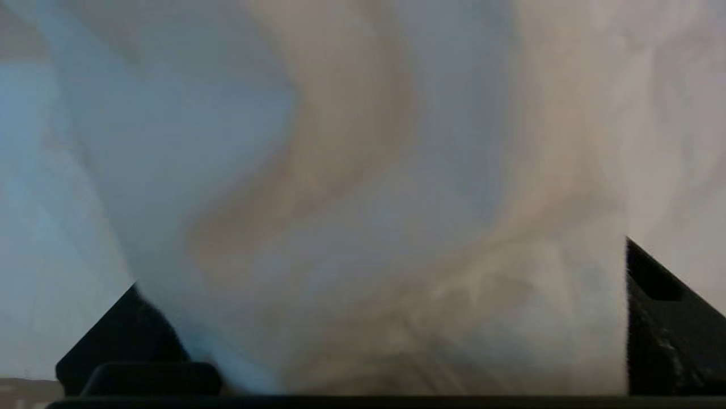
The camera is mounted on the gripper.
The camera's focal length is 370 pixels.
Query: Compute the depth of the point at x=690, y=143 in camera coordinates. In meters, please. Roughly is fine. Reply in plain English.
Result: From the lens, the point at x=690, y=143 is about 0.23m away.
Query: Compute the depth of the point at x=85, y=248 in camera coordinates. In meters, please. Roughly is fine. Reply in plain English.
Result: From the lens, the point at x=85, y=248 is about 0.25m away.
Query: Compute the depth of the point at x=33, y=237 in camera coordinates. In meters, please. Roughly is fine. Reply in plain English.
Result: From the lens, the point at x=33, y=237 is about 0.25m away.
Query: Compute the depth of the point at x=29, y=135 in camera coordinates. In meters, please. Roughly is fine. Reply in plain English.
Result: From the lens, the point at x=29, y=135 is about 0.19m away.
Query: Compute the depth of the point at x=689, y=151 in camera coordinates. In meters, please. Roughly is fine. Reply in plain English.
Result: From the lens, the point at x=689, y=151 is about 0.23m away.
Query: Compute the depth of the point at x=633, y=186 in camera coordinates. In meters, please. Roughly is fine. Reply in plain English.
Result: From the lens, the point at x=633, y=186 is about 0.22m away.
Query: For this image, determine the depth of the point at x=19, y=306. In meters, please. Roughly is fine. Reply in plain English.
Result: The estimated depth of the point at x=19, y=306 from the camera is 0.25m.
